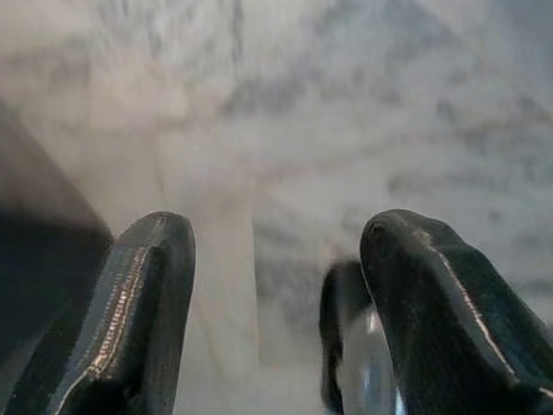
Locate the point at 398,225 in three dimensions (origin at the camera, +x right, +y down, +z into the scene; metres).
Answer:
(0.022, 0.003, 0.092)

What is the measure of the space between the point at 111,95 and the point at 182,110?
10.1 centimetres

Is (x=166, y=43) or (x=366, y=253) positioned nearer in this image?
(x=366, y=253)

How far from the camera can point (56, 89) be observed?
66.4 centimetres

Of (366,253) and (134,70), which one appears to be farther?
(134,70)

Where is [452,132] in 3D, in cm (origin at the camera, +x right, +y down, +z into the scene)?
(22.2, -9.6, 64.7)

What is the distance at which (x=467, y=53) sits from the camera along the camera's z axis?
649mm

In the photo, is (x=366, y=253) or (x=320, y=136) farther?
(x=320, y=136)

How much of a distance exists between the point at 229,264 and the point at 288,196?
117 millimetres

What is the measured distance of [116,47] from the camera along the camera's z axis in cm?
65.9

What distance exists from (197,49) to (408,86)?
0.278 meters

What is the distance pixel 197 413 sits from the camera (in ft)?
2.130

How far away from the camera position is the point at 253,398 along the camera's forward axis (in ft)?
2.126

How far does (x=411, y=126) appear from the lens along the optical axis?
2.124 ft

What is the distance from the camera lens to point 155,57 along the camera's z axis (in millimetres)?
657

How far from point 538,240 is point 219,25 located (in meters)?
0.492

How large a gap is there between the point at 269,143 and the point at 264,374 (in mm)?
299

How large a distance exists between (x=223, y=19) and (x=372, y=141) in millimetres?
253

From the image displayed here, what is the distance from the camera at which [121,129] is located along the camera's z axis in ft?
2.158

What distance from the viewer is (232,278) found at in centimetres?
65.1

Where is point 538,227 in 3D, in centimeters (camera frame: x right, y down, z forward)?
(32.7, 2.4, 64.5)
